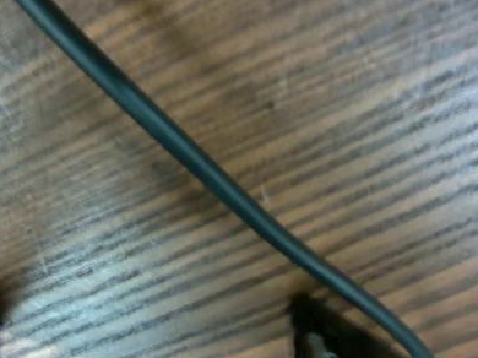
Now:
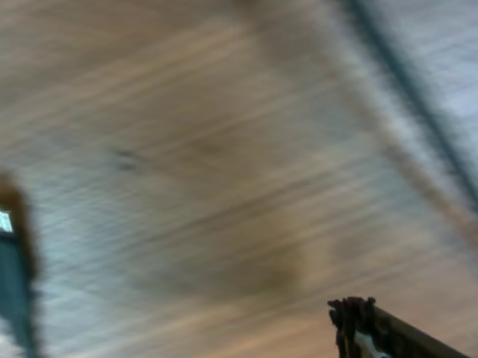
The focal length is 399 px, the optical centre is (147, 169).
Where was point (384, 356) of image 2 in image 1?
on the gripper
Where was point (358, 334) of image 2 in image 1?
on the gripper
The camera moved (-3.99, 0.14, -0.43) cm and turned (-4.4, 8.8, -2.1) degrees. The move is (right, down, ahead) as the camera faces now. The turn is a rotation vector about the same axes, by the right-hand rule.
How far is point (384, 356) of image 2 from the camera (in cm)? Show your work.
Same point in image 1: it moves with the camera, so can't triangulate
Estimated depth ≈ 7.7 cm
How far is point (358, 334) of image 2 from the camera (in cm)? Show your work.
Same point in image 1: it moves with the camera, so can't triangulate
Estimated depth ≈ 8.6 cm
